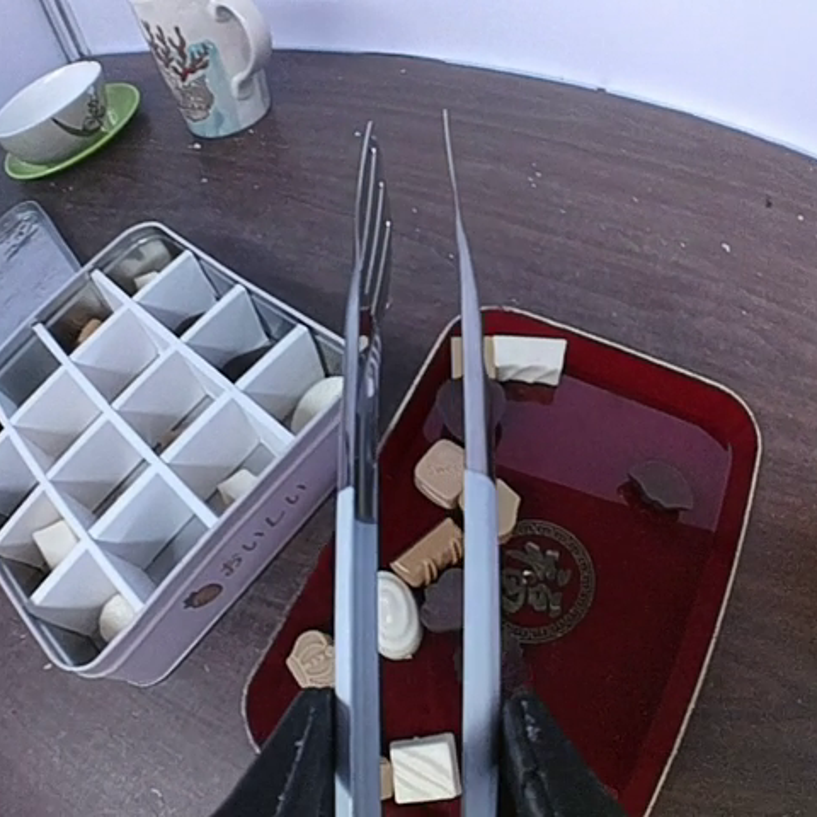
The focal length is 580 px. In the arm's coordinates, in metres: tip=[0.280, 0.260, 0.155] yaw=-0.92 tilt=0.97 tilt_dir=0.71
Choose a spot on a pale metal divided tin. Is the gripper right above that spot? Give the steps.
Pale metal divided tin: pixel (222, 548)
Spot straight below the gripper: (448, 718)
Offset right in the image ~ -0.085 m
Offset up in the image ~ 0.063 m
Image right, in the arm's axes = (cos(yaw), sin(yaw)) = (cos(-0.92), sin(-0.92)) = (0.606, -0.796)
Image up, in the arm's axes = (-sin(yaw), cos(yaw)) = (0.796, 0.606)
Move = offset right * image right + offset up * image up = -0.085 * (0.606, -0.796) + 0.063 * (0.796, 0.606) = (-0.001, 0.106) m
Goal = tip + move = (0.280, 0.260) + (-0.001, 0.106) = (0.279, 0.366) m
Distance to move = sqrt((-0.001)**2 + 0.106**2) = 0.106 m
Lined up (within 0.02 m)? 0.106 >= 0.02, so no
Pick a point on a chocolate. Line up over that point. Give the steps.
Chocolate: pixel (443, 475)
Spot straight below the gripper: (448, 718)
Offset right in the image ~ 0.002 m
Offset up in the image ~ 0.104 m
Image right, in the arm's axes = (cos(yaw), sin(yaw)) = (cos(-0.92), sin(-0.92)) = (0.606, -0.796)
Image up, in the arm's axes = (-sin(yaw), cos(yaw)) = (0.796, 0.606)
Move = offset right * image right + offset up * image up = 0.002 * (0.606, -0.796) + 0.104 * (0.796, 0.606) = (0.084, 0.061) m
Goal = tip + move = (0.280, 0.260) + (0.084, 0.061) = (0.364, 0.321) m
Distance to move = sqrt(0.084**2 + 0.061**2) = 0.104 m
Lined up to begin with (within 0.02 m)? 0.104 >= 0.02, so no
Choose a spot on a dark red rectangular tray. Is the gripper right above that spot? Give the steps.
Dark red rectangular tray: pixel (715, 564)
Spot straight below the gripper: (448, 718)
Offset right in the image ~ 0.123 m
Offset up in the image ~ 0.055 m
Image right, in the arm's axes = (cos(yaw), sin(yaw)) = (cos(-0.92), sin(-0.92)) = (0.606, -0.796)
Image up, in the arm's axes = (-sin(yaw), cos(yaw)) = (0.796, 0.606)
Move = offset right * image right + offset up * image up = 0.123 * (0.606, -0.796) + 0.055 * (0.796, 0.606) = (0.118, -0.065) m
Goal = tip + move = (0.280, 0.260) + (0.118, -0.065) = (0.398, 0.195) m
Distance to move = sqrt(0.118**2 + (-0.065)**2) = 0.135 m
Lined up (within 0.02 m)? 0.135 >= 0.02, so no
